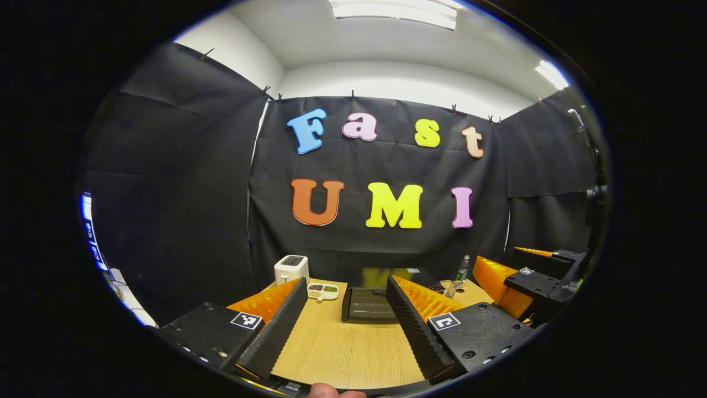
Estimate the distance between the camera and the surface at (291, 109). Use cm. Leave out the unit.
108.2
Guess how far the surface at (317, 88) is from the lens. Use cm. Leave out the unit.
120.1
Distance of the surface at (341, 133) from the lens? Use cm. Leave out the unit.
108.6
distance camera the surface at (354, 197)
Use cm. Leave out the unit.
106.8
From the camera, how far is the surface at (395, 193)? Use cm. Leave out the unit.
107.9
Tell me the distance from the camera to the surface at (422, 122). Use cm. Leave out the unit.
110.8
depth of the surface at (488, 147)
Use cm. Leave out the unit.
106.3
